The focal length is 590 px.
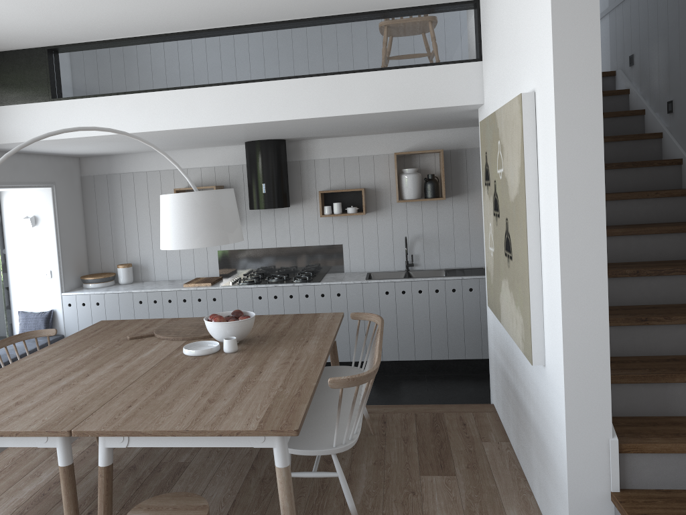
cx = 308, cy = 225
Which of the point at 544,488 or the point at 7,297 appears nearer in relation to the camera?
the point at 544,488

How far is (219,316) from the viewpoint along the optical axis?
11.6ft

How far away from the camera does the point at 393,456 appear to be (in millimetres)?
3606

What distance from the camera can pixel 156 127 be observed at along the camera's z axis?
14.3ft

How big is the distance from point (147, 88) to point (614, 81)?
3727mm

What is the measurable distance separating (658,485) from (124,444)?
216cm

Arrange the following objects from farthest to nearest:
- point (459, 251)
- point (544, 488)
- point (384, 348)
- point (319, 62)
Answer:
point (459, 251), point (384, 348), point (319, 62), point (544, 488)

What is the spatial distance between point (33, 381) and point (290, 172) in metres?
3.59

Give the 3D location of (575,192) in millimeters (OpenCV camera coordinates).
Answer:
(1037, -128, 2307)

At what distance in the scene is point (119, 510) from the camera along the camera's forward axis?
3188mm

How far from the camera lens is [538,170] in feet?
8.52

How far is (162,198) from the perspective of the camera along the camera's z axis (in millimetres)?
3114

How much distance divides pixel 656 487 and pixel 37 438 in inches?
100

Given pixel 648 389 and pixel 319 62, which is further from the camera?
pixel 319 62

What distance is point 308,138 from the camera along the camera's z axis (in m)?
5.97

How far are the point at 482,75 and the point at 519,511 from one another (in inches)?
105

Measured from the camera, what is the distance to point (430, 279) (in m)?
5.48

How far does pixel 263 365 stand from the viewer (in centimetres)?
310

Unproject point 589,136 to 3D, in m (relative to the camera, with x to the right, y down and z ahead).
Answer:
(1.08, -0.34, 2.28)

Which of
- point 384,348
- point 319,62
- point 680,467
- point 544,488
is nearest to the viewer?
point 680,467

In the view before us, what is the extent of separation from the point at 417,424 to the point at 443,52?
2.57 m

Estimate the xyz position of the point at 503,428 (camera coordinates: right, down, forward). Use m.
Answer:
(1.29, 1.33, 3.90)

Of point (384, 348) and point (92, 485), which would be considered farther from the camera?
point (384, 348)
